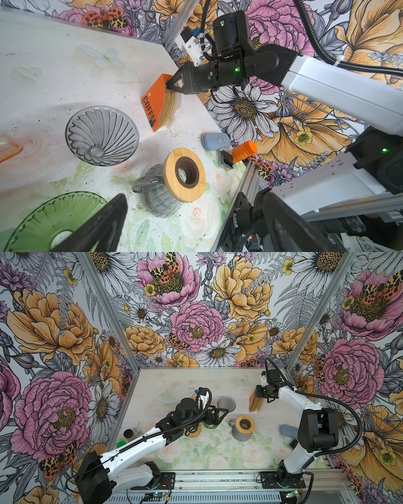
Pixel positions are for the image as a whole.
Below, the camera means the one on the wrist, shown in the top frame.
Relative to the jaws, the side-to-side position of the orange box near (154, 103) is 11.5cm left.
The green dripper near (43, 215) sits 19.8cm from the gripper's fingertips.
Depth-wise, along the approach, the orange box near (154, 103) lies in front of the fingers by 32.5cm.
